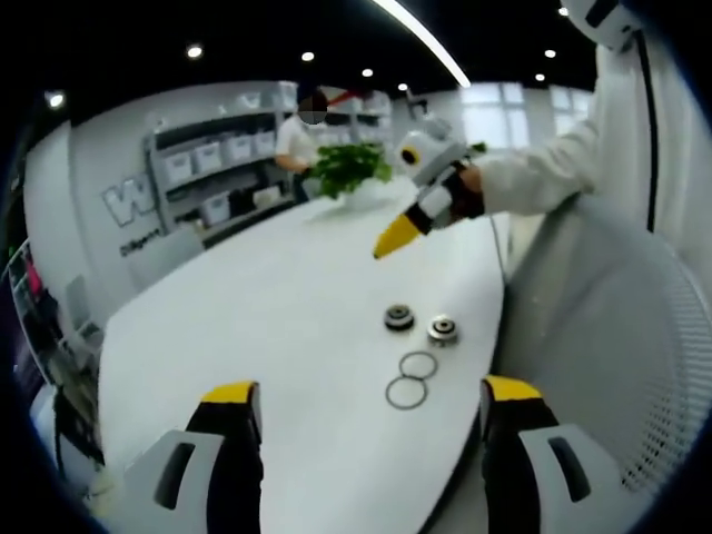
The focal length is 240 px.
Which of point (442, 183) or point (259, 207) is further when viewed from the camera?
point (259, 207)

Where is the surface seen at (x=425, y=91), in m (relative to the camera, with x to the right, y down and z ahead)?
(1.407, -4.186, 4.181)

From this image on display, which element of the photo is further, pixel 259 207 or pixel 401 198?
pixel 259 207

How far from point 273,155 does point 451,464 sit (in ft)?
8.724

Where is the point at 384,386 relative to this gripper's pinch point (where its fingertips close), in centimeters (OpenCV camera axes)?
(1.8, 6.8, 12.5)

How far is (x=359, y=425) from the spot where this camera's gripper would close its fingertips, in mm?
129

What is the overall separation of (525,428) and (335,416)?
8.11 inches

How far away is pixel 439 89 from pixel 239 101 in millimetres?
4463

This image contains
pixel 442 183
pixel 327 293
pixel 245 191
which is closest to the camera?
pixel 442 183

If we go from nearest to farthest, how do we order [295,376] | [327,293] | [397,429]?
[397,429]
[295,376]
[327,293]

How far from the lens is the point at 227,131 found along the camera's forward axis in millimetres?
2058

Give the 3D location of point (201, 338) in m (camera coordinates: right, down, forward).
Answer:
(-0.313, 0.127, 0.363)

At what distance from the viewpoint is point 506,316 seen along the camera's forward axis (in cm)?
32.0

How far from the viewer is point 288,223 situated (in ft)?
3.349

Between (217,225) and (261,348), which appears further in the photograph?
(217,225)

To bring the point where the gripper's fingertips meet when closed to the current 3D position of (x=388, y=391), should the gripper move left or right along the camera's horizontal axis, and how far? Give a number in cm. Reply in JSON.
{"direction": "right", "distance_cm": 2.3}

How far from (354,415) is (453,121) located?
5652 mm

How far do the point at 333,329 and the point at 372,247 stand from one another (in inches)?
11.53

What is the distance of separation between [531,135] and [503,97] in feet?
3.279

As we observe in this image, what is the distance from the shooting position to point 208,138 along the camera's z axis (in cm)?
193.9

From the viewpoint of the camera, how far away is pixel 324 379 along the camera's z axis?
261mm

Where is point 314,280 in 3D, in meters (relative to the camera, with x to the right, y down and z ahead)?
(-0.106, 0.018, 0.487)

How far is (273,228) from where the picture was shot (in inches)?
39.33

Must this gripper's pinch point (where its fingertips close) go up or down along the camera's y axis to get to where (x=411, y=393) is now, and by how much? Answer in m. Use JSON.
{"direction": "down", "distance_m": 0.070}

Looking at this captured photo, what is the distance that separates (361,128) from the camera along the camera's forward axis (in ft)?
11.539

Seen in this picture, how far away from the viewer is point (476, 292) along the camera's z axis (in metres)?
0.353

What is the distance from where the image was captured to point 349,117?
3151mm
